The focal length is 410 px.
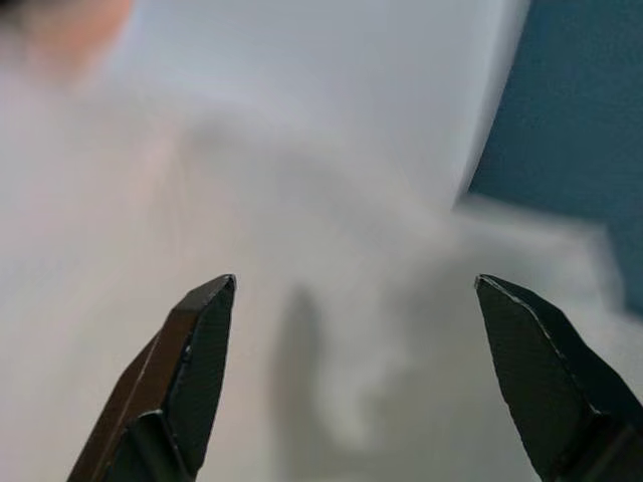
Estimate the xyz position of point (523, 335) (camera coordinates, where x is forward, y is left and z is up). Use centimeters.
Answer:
(8.4, -4.2, -2.1)

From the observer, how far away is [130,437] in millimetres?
62

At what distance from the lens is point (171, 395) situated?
0.222 ft

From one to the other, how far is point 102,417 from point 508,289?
8.7 cm

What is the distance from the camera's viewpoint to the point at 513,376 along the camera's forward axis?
9.1 centimetres

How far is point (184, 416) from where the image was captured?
71mm

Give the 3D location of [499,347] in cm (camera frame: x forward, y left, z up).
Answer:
(9.8, -4.3, -2.7)

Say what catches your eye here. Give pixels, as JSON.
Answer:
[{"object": "pillow", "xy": [332, 330]}]

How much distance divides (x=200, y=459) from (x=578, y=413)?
2.69 inches

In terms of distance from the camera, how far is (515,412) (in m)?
0.093

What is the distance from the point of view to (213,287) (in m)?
0.099

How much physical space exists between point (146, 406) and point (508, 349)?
76mm

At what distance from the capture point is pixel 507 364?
9.4 cm

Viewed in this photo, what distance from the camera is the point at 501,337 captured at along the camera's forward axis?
96mm

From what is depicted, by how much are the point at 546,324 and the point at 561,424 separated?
0.018 m
